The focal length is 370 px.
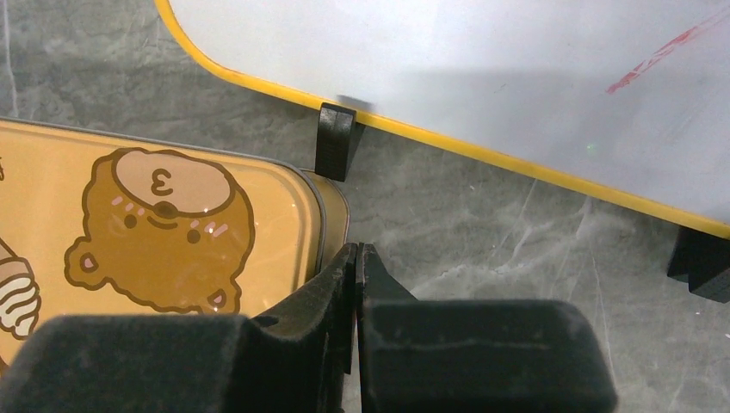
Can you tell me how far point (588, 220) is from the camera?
0.522 ft

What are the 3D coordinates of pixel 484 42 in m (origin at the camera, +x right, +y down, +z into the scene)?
(0.033, -0.047, 0.108)

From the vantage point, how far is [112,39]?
18.8cm

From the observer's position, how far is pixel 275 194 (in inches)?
5.16

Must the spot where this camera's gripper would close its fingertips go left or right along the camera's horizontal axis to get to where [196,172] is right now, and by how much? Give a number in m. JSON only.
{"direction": "left", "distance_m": 0.056}

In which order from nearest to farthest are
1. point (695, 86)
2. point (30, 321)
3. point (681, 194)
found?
point (695, 86) < point (681, 194) < point (30, 321)

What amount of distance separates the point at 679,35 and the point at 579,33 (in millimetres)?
22

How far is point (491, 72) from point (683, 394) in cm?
15.8

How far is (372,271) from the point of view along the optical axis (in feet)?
0.359

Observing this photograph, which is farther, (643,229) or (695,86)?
(643,229)

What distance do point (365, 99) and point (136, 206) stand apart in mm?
92

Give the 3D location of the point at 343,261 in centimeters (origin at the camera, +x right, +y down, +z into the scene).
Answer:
(-0.9, 1.8, 12.1)

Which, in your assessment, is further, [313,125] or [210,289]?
[313,125]

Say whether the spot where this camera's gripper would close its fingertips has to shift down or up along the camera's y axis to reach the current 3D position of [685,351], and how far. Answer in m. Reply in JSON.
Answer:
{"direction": "down", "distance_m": 0.043}

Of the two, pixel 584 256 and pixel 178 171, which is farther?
pixel 584 256

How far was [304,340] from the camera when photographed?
0.156 feet

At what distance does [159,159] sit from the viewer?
0.132 m

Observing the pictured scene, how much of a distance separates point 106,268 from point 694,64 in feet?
0.640

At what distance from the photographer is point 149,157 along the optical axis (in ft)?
0.433

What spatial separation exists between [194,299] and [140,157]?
2.16 inches

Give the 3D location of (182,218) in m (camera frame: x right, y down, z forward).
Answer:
(-0.068, 0.005, 0.133)

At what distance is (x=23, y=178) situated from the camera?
0.137 meters

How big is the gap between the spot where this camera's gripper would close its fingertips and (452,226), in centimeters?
4.6

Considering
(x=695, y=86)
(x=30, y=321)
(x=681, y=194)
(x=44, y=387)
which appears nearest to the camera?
(x=44, y=387)

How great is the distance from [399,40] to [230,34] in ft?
0.216

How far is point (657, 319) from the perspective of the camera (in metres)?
0.156

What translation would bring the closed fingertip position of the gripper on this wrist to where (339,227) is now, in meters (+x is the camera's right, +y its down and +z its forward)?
(-0.008, -0.009, 0.008)
